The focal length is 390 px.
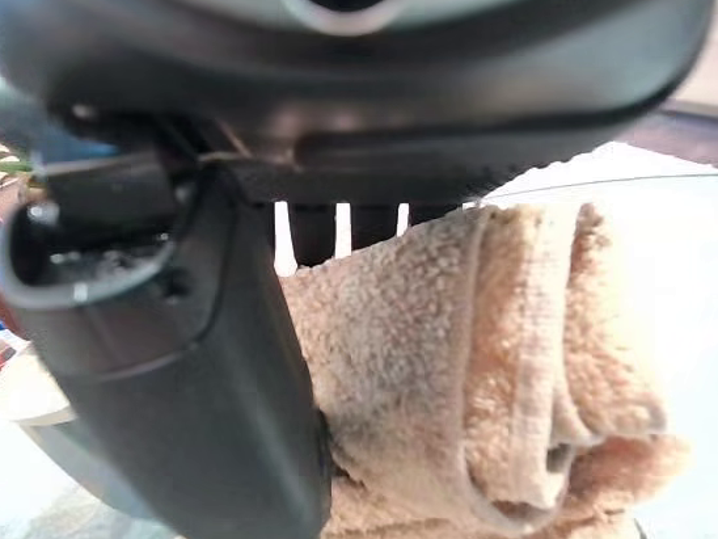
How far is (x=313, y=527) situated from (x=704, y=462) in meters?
0.15

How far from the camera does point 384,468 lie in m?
0.09

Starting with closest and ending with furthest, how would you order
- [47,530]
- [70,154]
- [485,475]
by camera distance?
[70,154] → [485,475] → [47,530]

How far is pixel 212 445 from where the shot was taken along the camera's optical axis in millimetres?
70

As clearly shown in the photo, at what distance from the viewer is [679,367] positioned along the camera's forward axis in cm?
18.8

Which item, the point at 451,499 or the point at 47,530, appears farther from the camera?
the point at 47,530

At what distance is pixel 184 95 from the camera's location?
0.168 feet

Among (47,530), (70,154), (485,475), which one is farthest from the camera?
(47,530)

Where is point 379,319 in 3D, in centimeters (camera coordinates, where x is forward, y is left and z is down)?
(9.3, -0.5, 1.2)

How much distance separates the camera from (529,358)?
0.08 meters

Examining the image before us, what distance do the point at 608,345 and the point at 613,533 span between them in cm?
6.5

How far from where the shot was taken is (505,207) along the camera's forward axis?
0.09 metres

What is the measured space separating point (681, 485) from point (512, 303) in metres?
0.13

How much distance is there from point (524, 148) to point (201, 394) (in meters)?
0.07

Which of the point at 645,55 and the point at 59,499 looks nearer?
the point at 645,55

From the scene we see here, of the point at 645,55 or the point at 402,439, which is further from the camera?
the point at 402,439

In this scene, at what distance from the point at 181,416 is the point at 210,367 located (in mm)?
12

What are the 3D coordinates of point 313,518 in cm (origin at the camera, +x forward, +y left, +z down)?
(8.4, 1.0, 5.6)

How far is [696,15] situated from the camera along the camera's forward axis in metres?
0.05

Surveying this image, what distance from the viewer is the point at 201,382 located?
63mm

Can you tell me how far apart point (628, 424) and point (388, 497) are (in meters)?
0.06

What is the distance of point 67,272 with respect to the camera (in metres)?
0.06

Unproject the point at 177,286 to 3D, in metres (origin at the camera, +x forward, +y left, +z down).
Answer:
(0.056, 0.026, 0.003)
